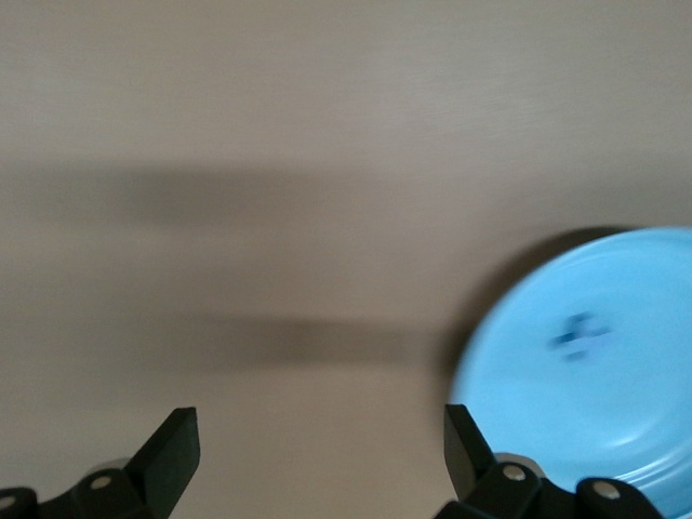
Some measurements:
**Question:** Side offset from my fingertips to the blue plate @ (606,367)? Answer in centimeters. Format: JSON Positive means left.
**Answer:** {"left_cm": -17}

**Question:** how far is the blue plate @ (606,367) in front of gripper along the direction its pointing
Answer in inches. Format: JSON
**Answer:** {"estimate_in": 3}

